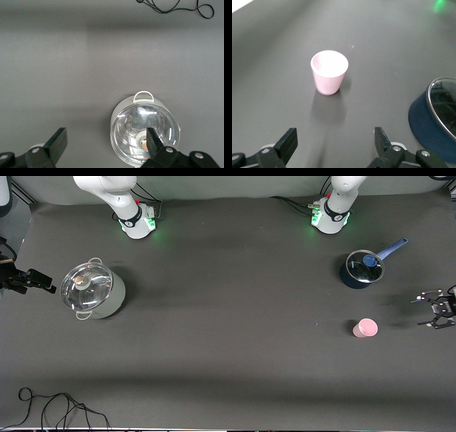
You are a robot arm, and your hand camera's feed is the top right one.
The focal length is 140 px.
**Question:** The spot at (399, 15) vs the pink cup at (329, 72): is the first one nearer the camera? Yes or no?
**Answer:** No.

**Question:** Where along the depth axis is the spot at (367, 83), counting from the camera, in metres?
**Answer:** 0.370 m.

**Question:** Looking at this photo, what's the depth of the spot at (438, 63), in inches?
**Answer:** 18.7 in.

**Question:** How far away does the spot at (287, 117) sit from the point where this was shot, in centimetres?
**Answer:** 28.0 cm.

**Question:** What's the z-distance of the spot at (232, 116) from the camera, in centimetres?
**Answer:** 26.5 cm.

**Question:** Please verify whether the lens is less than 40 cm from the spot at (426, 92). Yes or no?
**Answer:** Yes.

